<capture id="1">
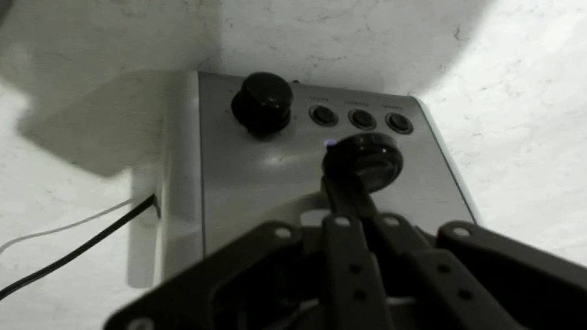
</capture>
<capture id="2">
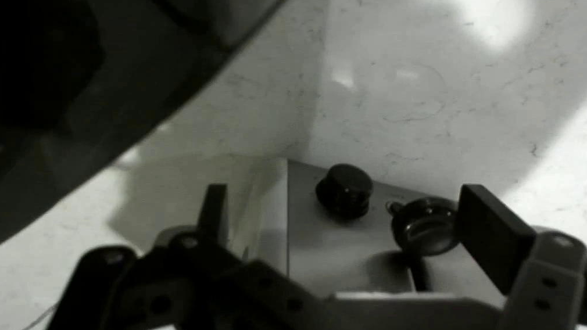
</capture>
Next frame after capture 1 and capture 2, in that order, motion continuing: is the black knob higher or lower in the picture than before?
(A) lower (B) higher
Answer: A
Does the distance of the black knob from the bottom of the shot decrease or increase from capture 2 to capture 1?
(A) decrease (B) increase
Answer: B
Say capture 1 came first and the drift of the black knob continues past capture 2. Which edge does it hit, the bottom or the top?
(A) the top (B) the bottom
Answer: B
